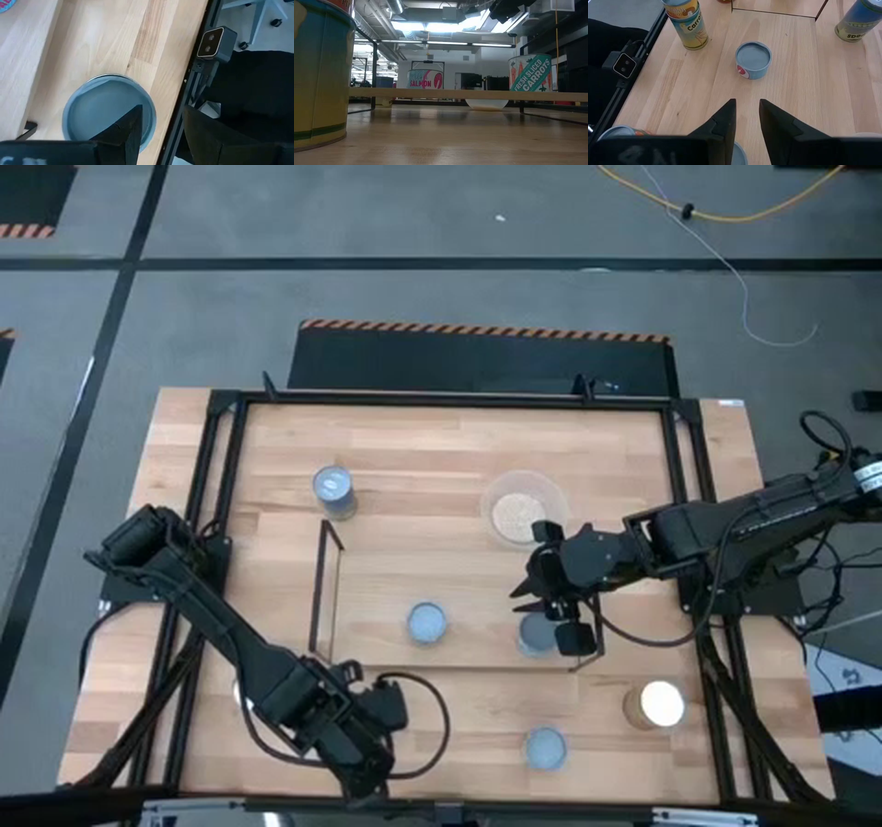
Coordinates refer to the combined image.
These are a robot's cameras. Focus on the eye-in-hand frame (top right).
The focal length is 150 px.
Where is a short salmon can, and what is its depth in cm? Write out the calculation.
Pixel: (754, 59)
Edge pixels: (753, 41), (753, 79)
Apparent size = 79 - 41 = 38 px
Actual size ≈ 7.2 cm
Distance = focal length · actual size / apparent size = 150 · 7.2 / 38 = 28.4 cm
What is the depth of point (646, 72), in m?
0.35
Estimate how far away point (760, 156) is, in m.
0.23
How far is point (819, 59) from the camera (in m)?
0.35
